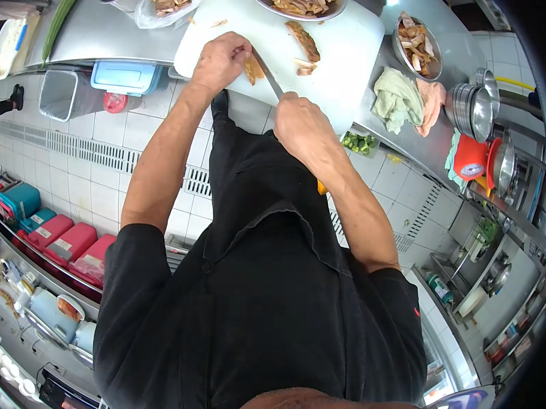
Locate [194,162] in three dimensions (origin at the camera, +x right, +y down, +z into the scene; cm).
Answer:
(-50.4, -27.8, 127.6)

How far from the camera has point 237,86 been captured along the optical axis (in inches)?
13.86

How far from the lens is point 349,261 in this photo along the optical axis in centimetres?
33.0

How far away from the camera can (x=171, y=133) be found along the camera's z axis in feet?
0.887

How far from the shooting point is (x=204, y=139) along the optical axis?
121.5 centimetres

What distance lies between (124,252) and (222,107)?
1.080 m

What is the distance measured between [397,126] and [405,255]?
2.128 metres

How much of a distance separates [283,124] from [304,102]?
0.157 ft

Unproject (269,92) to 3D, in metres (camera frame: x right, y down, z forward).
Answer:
(-0.001, -0.223, 0.378)

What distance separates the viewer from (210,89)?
284mm

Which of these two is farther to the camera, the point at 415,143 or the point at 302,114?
the point at 415,143

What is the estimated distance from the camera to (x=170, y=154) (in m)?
0.275

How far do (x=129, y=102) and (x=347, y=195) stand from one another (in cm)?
123.1

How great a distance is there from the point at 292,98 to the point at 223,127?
70.4 centimetres

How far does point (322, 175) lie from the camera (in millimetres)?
271

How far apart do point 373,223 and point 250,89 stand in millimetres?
325

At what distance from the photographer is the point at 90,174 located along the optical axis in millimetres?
1182

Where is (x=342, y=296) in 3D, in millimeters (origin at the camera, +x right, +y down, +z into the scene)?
(89, 112, 230)

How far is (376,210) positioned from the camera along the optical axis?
11.36 inches
